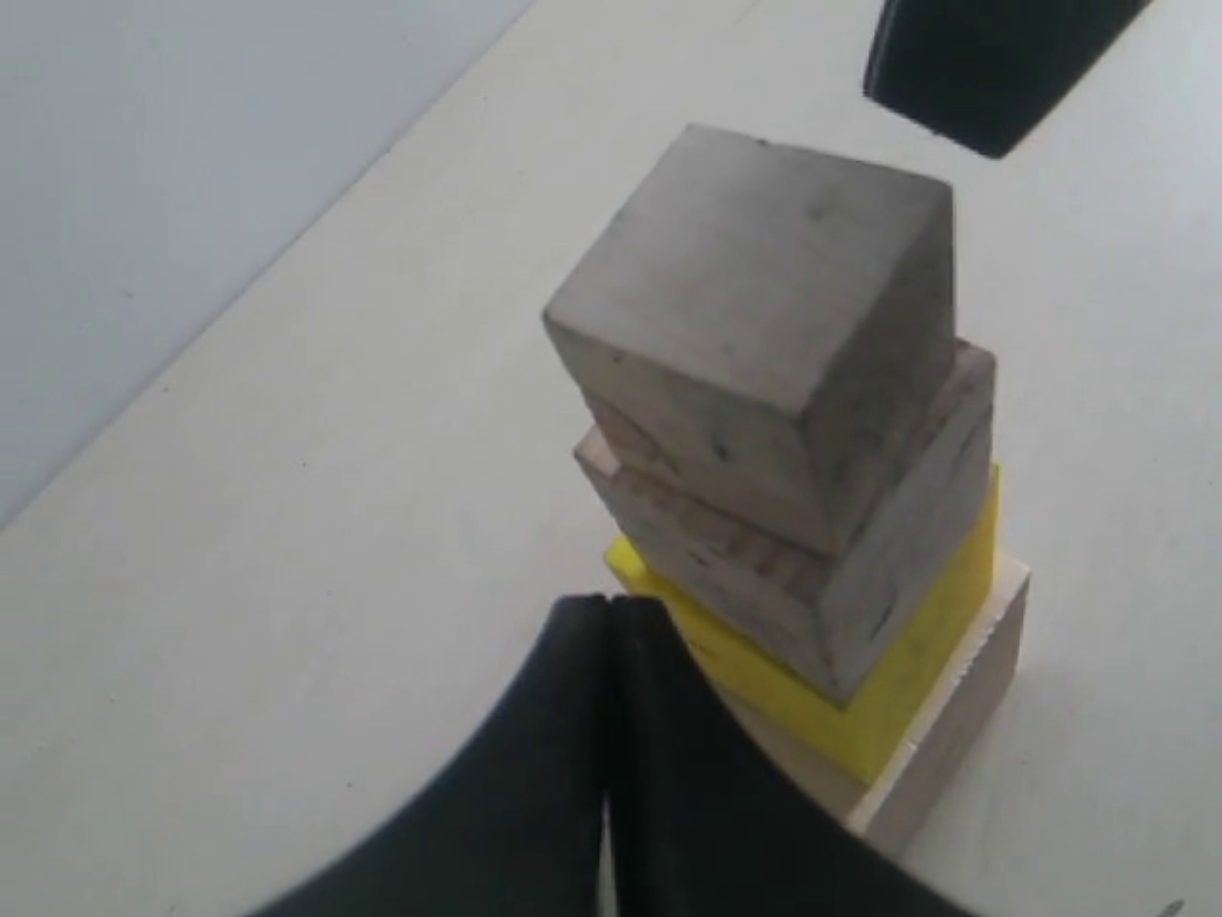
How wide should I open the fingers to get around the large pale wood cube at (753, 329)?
~51 millimetres
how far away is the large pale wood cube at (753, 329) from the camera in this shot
~111 millimetres
